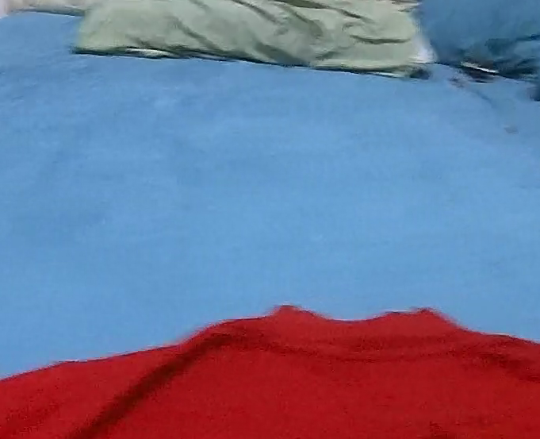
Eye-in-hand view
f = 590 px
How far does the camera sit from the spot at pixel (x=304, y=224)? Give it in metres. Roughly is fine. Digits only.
0.42
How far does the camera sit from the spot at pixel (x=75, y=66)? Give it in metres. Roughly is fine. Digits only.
0.86
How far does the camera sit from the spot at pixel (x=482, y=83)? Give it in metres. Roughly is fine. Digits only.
1.12
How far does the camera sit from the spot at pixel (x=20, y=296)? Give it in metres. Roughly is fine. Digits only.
0.30
